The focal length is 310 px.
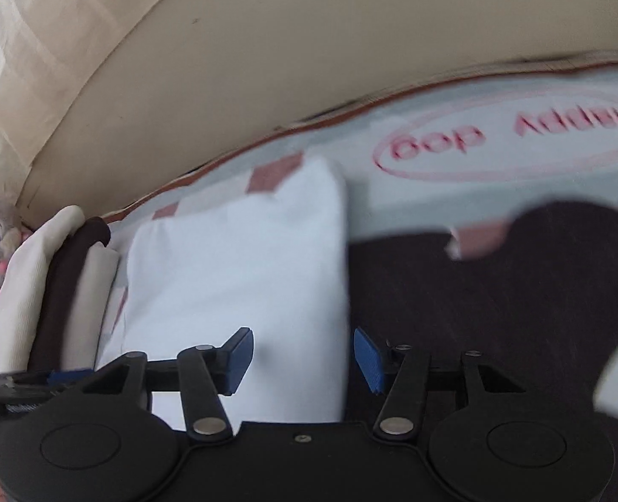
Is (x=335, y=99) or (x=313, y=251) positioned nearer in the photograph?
(x=313, y=251)

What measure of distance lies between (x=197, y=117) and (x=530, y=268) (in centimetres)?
39.7

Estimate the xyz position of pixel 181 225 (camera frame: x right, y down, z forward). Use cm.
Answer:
(-12.8, -2.6, 29.6)

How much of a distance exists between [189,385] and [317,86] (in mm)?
336

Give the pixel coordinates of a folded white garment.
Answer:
(239, 274)

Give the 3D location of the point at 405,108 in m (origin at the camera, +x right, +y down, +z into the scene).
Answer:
(0.095, -0.139, 0.274)

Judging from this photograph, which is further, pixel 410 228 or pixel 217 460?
pixel 410 228

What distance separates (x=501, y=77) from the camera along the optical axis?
0.233m

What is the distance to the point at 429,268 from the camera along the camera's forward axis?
0.185 metres

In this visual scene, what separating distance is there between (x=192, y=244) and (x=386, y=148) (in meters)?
0.193

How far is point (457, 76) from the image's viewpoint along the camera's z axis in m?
0.262

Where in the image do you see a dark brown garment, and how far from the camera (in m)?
[477, 300], 0.159 m

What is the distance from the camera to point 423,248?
194mm

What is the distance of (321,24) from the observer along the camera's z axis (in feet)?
0.843

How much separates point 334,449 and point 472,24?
0.359 metres

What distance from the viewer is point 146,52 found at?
280 mm

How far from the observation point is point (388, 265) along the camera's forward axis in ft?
0.661

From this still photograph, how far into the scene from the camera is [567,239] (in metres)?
0.142

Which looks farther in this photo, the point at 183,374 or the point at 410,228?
the point at 410,228
